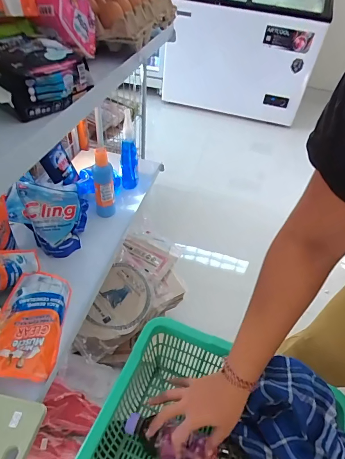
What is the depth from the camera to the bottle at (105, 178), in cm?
80.8
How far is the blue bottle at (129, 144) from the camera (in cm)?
91.2
